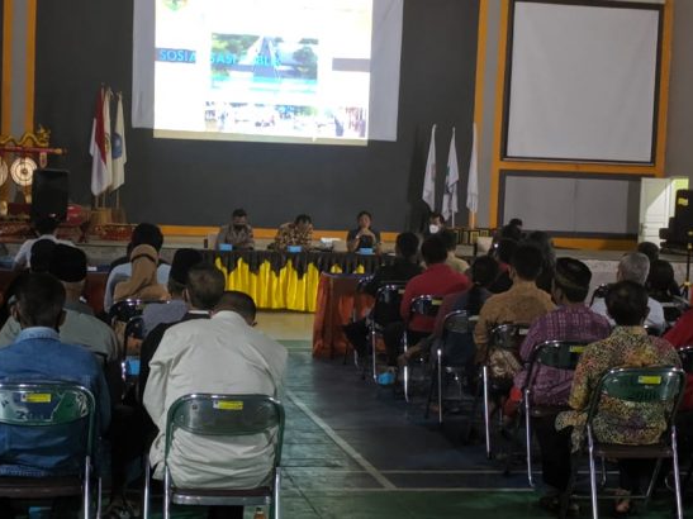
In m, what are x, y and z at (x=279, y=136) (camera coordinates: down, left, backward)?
(-1.70, 0.92, -16.33)

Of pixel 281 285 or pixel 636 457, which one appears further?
pixel 281 285

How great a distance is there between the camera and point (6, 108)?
617 inches

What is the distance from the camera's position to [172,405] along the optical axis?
366 centimetres

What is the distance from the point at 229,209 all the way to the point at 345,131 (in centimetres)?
194

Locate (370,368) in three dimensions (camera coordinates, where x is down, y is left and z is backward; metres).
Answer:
(0.84, -0.18, -9.14)

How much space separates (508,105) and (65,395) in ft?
47.4

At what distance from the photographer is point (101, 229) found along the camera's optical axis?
1393 cm

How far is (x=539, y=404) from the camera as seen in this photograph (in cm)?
535

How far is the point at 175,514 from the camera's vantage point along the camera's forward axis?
4.93 metres

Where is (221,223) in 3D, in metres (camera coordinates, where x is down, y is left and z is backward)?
(-0.51, 1.75, -16.57)

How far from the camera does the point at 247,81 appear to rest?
15.9m

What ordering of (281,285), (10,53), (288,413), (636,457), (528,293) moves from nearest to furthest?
(636,457)
(528,293)
(288,413)
(281,285)
(10,53)

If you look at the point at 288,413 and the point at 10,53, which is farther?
the point at 10,53

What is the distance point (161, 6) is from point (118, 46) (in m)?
0.80

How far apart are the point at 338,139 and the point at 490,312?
419 inches

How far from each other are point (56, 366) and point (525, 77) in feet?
47.4

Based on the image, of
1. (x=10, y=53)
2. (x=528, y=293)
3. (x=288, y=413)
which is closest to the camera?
(x=528, y=293)

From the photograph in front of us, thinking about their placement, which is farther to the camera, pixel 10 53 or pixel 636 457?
pixel 10 53

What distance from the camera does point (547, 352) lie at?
17.0 feet

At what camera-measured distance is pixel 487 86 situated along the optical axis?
17.3 meters

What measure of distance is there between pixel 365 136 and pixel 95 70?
3.81m

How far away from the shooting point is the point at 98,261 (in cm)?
1282
